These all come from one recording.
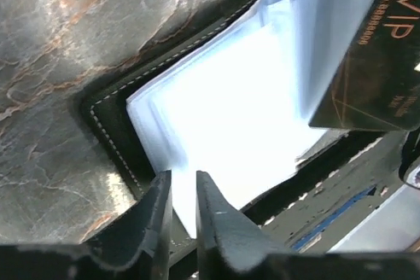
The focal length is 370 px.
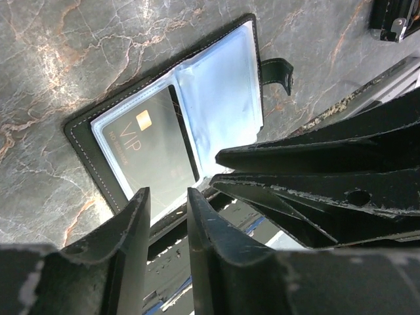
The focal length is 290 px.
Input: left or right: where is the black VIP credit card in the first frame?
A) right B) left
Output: A)
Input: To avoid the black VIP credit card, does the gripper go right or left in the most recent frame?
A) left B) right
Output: B)
